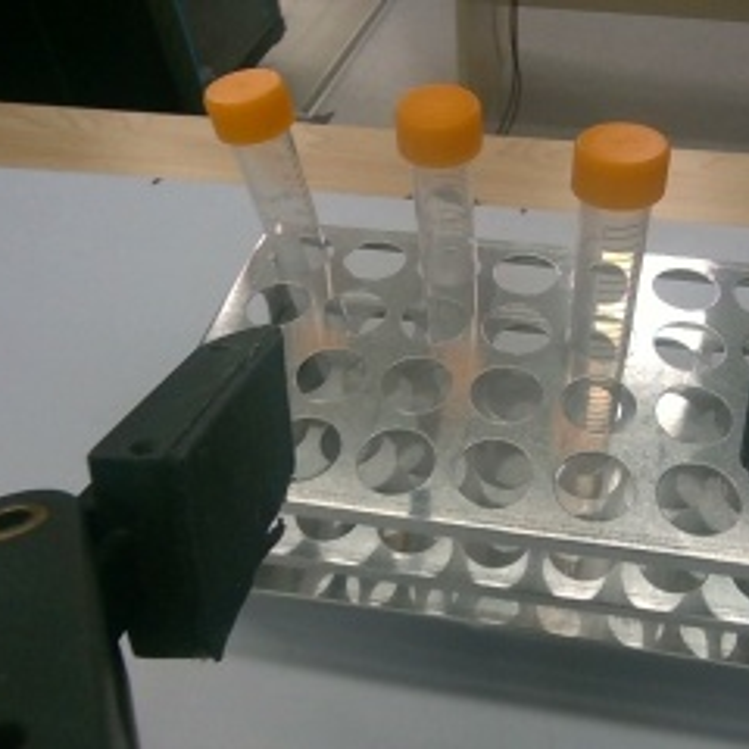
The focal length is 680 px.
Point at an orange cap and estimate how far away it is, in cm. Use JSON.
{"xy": [619, 151], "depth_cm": 14.5}
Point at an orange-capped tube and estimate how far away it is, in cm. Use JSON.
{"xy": [435, 117], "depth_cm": 15.7}
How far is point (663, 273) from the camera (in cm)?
20.4
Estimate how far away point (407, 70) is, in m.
1.911
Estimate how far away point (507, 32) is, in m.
1.426
